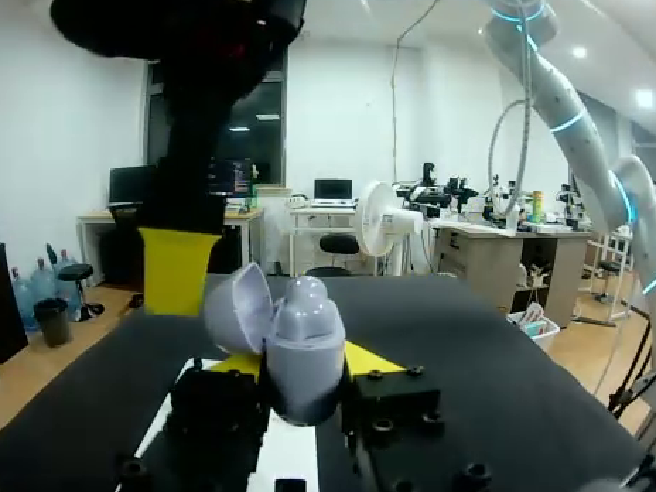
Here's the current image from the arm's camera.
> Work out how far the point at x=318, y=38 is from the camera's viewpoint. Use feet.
Approx. 8 feet.
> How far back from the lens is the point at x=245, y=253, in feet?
Approx. 7 feet.
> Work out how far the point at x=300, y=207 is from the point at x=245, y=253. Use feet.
Approx. 2 feet.
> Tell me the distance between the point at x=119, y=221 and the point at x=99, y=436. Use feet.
Approx. 6 feet.
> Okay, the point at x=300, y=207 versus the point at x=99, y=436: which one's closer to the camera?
The point at x=99, y=436.
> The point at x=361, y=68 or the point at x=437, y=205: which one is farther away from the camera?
The point at x=361, y=68.
